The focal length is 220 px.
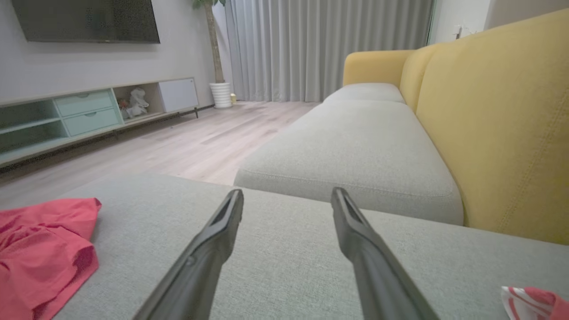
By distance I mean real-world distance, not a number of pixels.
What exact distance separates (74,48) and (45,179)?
1210mm

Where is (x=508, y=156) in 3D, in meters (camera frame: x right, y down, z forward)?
(0.383, -0.037, 0.360)

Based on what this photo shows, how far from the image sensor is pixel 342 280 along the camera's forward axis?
219 mm

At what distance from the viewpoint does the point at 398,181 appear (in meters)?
0.472

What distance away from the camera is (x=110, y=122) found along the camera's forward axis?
1869mm

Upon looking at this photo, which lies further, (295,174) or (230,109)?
(230,109)

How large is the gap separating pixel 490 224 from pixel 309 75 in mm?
3513

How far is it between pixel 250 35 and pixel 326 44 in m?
1.264

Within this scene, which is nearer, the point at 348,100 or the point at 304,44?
the point at 348,100

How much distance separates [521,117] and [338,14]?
11.338 feet

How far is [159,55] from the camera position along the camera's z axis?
2542mm

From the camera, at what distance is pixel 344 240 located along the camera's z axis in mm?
86

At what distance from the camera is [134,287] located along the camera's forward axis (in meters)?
0.222

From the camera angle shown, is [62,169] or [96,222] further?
[62,169]

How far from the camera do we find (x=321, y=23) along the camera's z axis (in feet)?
10.211

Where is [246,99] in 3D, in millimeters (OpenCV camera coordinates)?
(-714, -1436, 4030)

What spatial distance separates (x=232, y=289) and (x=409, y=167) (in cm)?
47.4

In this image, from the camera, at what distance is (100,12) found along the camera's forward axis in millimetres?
1839

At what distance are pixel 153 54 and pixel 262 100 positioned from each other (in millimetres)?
1832

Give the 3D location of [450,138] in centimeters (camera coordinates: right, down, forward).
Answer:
(47.9, -11.2, 62.3)

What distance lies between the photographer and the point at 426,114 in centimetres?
96.4

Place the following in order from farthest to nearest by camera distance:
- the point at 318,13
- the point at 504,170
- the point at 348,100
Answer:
the point at 318,13 > the point at 348,100 > the point at 504,170

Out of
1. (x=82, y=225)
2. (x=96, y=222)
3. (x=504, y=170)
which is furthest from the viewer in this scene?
(x=504, y=170)
